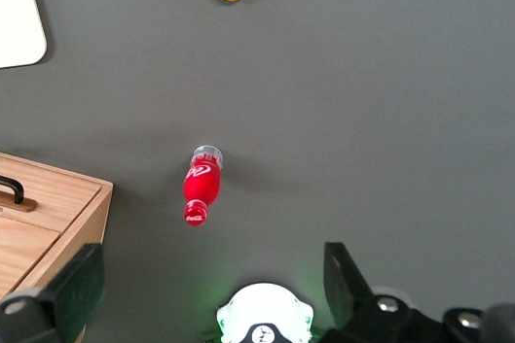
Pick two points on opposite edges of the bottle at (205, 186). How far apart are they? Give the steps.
True size ≈ 4.9 cm
Edge pixels: (185, 180), (218, 191)
Apparent size = √((218 − 185)² + (191 − 180)²) = 35 px
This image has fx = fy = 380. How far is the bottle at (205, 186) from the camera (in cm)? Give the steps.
Distance from the camera = focal length × true size ÷ apparent size = 380 × 4.9 ÷ 35 = 53.2 cm
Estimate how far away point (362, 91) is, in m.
0.606
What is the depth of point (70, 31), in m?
0.592
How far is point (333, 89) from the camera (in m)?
0.606
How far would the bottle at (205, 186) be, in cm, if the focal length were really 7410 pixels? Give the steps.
Distance from the camera = focal length × true size ÷ apparent size = 7410 × 4.9 ÷ 35 = 1037.4 cm
